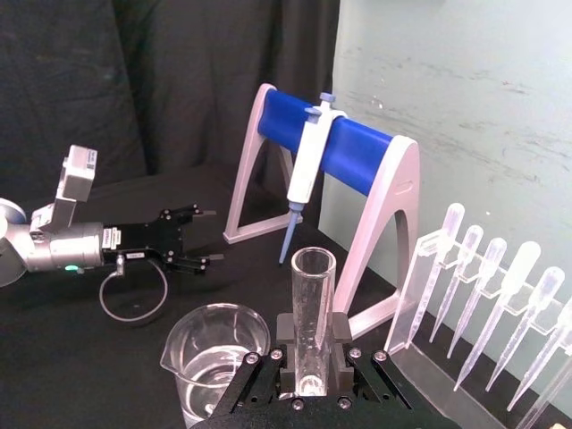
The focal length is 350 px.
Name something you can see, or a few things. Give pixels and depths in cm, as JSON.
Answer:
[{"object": "white tag", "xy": [114, 237], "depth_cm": 44.4}]

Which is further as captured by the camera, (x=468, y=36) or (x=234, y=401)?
(x=468, y=36)

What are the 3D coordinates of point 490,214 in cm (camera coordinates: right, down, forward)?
(41.3, -0.2, 70.5)

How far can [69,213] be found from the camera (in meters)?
0.371

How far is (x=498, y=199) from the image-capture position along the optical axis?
68.5cm

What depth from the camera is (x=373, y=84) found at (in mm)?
849

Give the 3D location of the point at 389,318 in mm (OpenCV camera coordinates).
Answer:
(151, 150, 510)

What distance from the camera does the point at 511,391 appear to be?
42.4 centimetres

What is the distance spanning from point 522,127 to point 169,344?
0.662 meters

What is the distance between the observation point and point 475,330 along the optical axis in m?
0.745

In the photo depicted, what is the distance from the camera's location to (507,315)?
74.3 cm

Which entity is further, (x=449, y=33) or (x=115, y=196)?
(x=115, y=196)

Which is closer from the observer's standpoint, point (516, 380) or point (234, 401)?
point (234, 401)

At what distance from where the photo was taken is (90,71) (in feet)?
2.247

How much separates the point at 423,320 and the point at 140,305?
16.32 inches

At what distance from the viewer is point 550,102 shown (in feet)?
1.880

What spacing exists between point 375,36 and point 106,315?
0.781 meters

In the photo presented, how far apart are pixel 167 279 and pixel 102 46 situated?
1.557 ft
